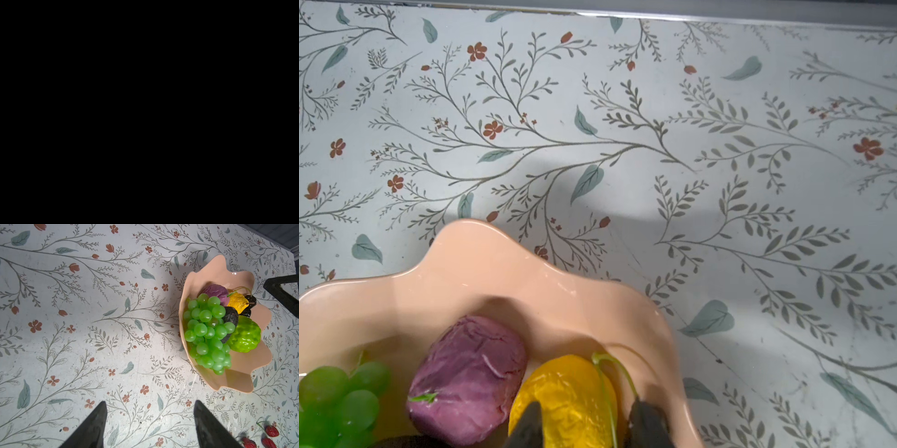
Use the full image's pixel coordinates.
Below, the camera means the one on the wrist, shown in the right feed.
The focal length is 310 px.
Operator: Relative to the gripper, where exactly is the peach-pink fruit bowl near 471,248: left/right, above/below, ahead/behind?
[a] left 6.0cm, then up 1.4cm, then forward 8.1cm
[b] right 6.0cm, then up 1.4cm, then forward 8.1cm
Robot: a
